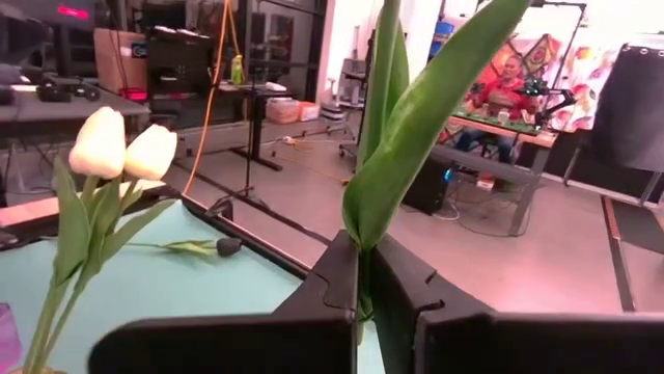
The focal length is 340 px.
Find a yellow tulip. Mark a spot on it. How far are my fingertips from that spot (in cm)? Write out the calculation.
Where the fingertips would meet: at (370, 243), depth ≈ 10.9 cm
Yellow tulip: at (150, 150), depth ≈ 27.0 cm
Forward = object depth - fingertip depth = 27.0 - 10.9 = 16.1 cm
Right of the fingertips ≈ -16.2 cm
Down from the fingertips ≈ -4.8 cm
Distance = √(forward² + right² + down²) = √(16.1² + (-16.2)² + (-4.8)²) = 23.3 cm
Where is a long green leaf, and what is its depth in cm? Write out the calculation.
Position in the image: (432, 97)
Edge pixels: (401, 96), (443, 123)
Span in the image = √((443 - 401)² + (123 - 96)²) = 50 px
True span ≈ 1.4 cm
Depth = focal length × true span / span in the image = 340 × 1.4 / 50 = 9.5 cm
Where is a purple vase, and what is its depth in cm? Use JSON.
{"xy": [10, 341], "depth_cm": 37.5}
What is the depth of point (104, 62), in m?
2.14
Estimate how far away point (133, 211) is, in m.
0.73
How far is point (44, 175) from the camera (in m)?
2.44
